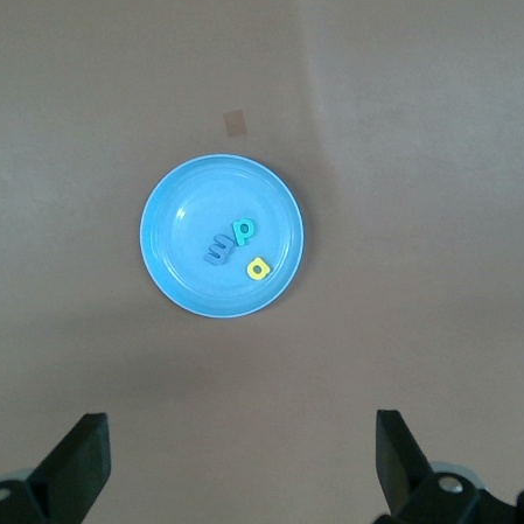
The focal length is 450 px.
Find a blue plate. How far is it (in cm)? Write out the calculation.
Position in the image: (211, 191)
Edge pixels: (140, 235), (302, 235)
Size in pixels = 302 - 140 = 162 px
Physical size ≈ 19.7 cm
Depth = focal length · physical size / size in pixels = 450 · 19.7 / 162 = 54.7 cm
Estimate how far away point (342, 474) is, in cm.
59.8
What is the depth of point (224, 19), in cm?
54.3
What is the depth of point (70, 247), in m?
0.575
